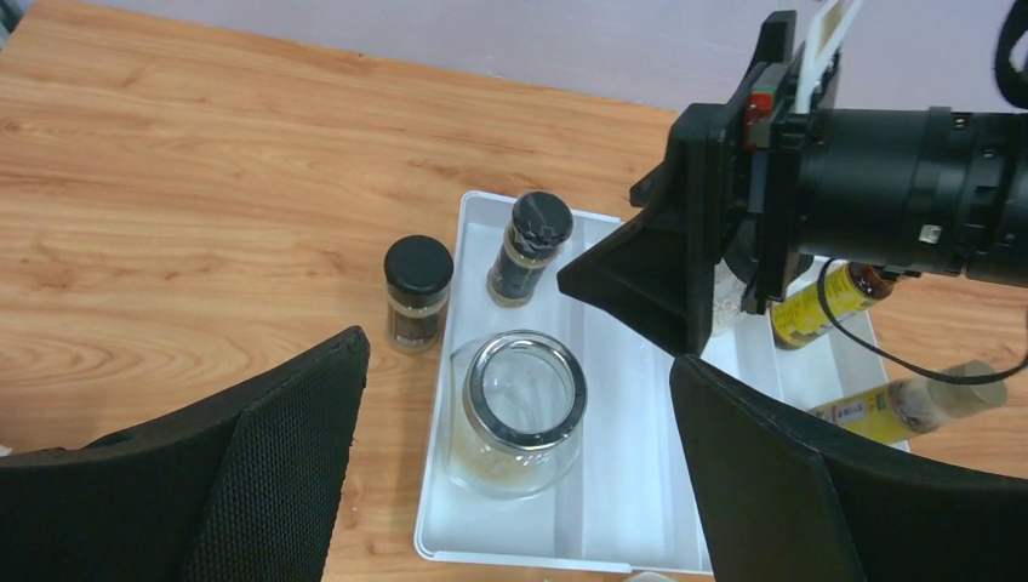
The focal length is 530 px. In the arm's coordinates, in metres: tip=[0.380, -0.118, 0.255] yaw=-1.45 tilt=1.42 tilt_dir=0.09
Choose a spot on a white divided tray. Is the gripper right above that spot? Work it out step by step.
White divided tray: pixel (611, 521)
Going straight down, the gripper lands at: (443, 503)
Error right in the picture ≈ 0.119 m
Error up in the picture ≈ -0.005 m
Picture right, in the arm's axes = (cos(yaw), sin(yaw)) = (cos(-1.45), sin(-1.45)) = (0.121, -0.993)
Picture up, in the arm's axes = (-sin(yaw), cos(yaw)) = (0.993, 0.121)
Move = error right × picture right + error up × picture up = 0.119 × (0.121, -0.993) + (-0.005) × (0.993, 0.121) = (0.009, -0.119) m
Target = tip + move = (0.380, -0.118) + (0.009, -0.119) = (0.389, -0.237) m
Length of the move = √(0.009² + (-0.119)²) = 0.119 m
Lined up (within 0.02 m)? 0.119 ≥ 0.02, so no
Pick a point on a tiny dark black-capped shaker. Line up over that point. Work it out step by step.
Tiny dark black-capped shaker: pixel (537, 233)
Going straight down, the gripper lands at: (443, 503)
Error right in the picture ≈ 0.036 m
Error up in the picture ≈ 0.147 m
Picture right, in the arm's axes = (cos(yaw), sin(yaw)) = (cos(-1.45), sin(-1.45)) = (0.121, -0.993)
Picture up, in the arm's axes = (-sin(yaw), cos(yaw)) = (0.993, 0.121)
Move = error right × picture right + error up × picture up = 0.036 × (0.121, -0.993) + 0.147 × (0.993, 0.121) = (0.150, -0.018) m
Target = tip + move = (0.380, -0.118) + (0.150, -0.018) = (0.530, -0.136) m
Length of the move = √(0.150² + (-0.018)²) = 0.151 m
Lined up before moving (within 0.02 m)? 0.151 ≥ 0.02, so no
